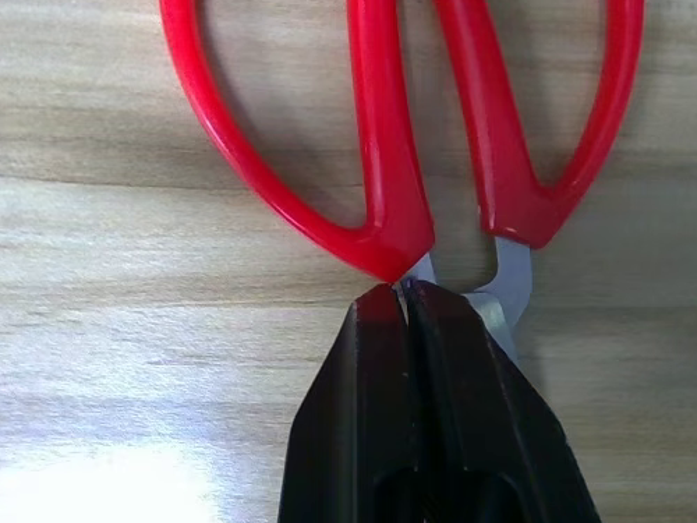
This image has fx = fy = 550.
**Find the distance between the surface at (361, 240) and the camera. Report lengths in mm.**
Roughly 102 mm

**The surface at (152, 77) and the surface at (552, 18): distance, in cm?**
Roughly 8.0 cm

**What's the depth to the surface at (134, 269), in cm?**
Roughly 10.2 cm

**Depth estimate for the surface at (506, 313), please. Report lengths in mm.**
Roughly 108 mm

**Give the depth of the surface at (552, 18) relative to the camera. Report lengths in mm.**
Roughly 111 mm

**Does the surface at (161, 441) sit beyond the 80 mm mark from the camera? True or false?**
True

